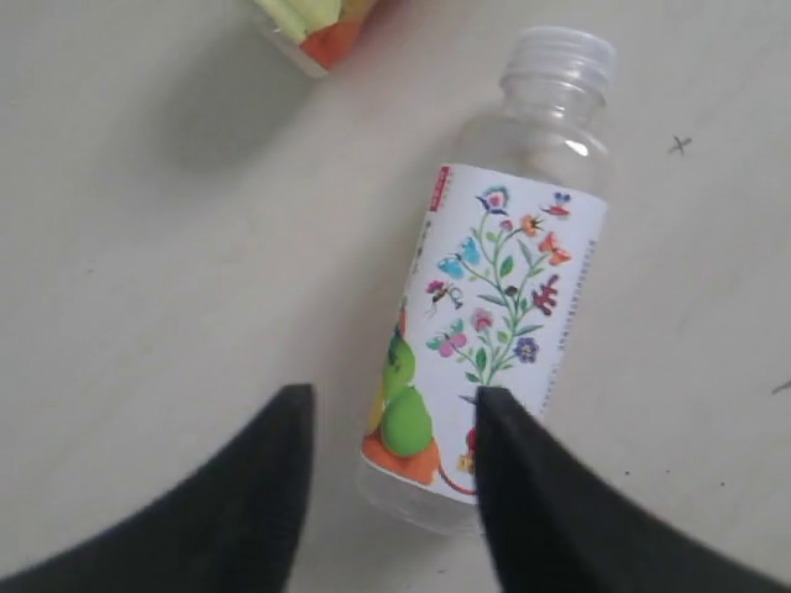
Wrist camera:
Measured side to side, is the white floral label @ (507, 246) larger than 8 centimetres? No
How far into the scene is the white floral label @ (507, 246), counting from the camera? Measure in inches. 8.0
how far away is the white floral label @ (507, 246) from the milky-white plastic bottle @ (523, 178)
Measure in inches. 0.9
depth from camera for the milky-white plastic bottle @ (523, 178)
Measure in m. 0.205
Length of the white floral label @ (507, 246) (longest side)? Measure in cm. 10.9
